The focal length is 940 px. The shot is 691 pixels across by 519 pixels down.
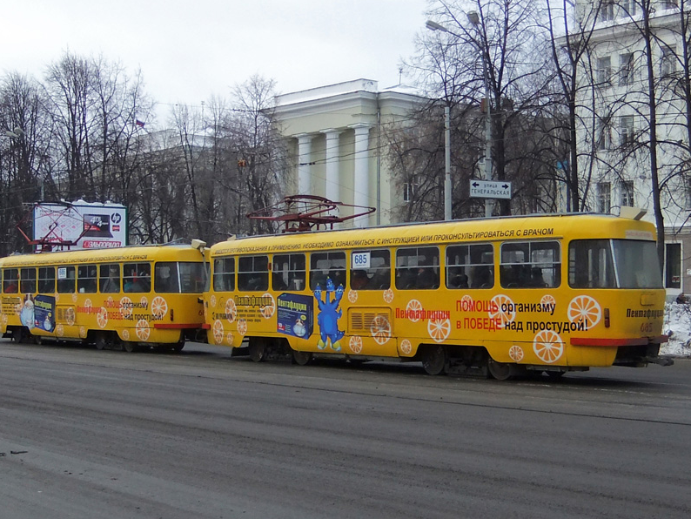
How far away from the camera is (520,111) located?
28.6 meters

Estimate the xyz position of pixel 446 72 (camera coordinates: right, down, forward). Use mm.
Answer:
(3152, -5803, 29308)

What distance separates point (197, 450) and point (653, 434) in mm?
4795

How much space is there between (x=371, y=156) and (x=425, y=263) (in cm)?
4157

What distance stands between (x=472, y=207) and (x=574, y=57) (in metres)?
6.75

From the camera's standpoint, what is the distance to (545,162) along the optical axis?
97.0ft

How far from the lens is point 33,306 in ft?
98.7

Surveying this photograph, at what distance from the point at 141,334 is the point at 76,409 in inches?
503

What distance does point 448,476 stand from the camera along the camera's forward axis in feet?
26.3

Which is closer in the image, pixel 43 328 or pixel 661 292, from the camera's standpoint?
pixel 661 292

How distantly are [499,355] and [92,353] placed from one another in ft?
42.8

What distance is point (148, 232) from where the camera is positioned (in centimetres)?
5434

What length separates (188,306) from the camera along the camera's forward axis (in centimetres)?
2482

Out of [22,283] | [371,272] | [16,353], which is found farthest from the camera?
[22,283]

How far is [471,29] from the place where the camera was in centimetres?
2931

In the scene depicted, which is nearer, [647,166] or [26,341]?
[26,341]

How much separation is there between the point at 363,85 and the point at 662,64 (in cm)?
3093

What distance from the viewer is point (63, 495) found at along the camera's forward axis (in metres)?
7.53

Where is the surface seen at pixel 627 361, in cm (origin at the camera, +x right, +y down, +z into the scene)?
(468, 170, 1558)

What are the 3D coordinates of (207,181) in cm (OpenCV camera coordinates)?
(-783, -442, 5343)

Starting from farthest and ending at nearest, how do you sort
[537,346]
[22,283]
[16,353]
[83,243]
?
[83,243]
[22,283]
[16,353]
[537,346]

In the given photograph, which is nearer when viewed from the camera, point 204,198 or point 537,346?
point 537,346

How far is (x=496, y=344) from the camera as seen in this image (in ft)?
54.3
